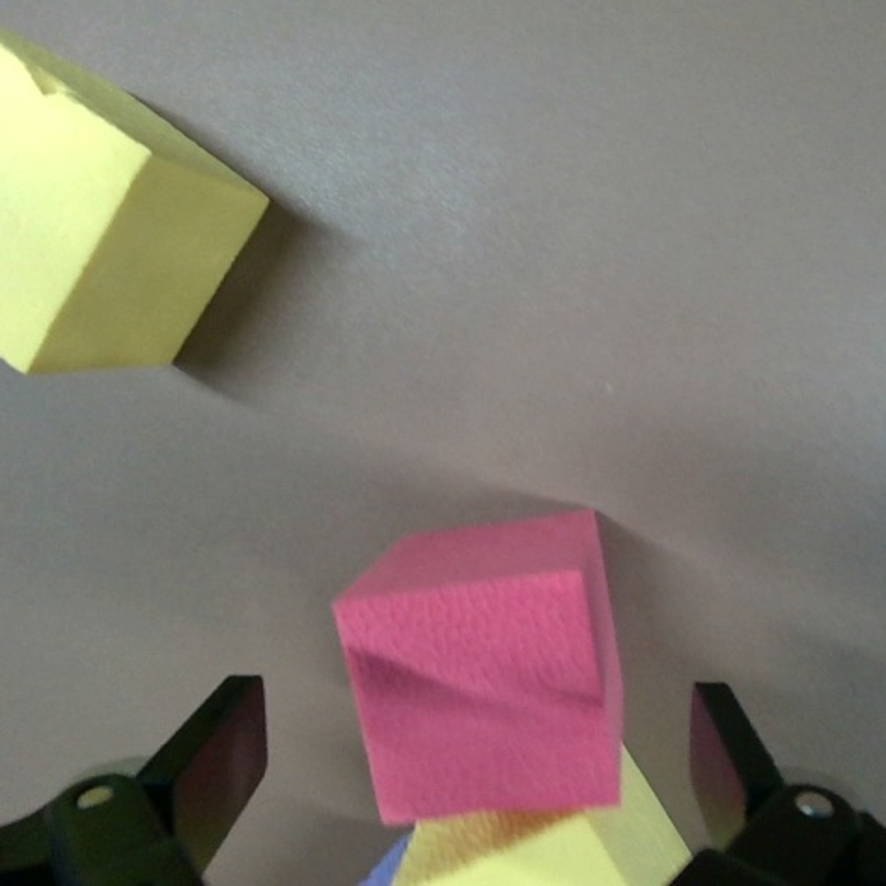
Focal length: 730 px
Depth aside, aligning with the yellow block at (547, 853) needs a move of 0.016 meters right and 0.039 meters down.
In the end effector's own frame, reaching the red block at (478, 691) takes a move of 0.000 meters left, 0.004 meters up and 0.006 meters forward.
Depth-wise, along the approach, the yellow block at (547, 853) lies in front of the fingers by 0.010 meters.
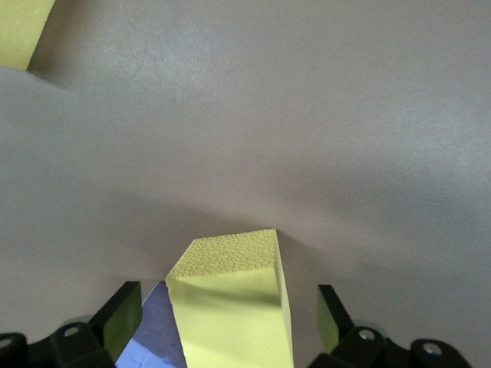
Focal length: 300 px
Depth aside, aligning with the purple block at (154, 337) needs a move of 0.045 meters left and 0.028 meters down.
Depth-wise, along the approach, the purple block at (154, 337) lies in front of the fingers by 0.009 meters.
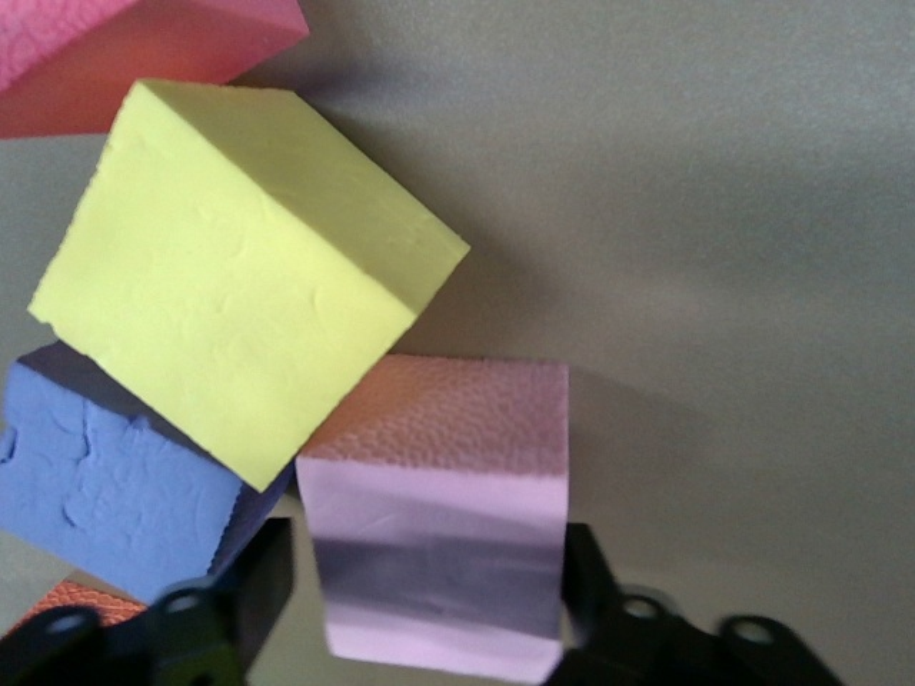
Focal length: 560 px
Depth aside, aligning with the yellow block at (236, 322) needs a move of 0.034 meters left and 0.072 meters up.
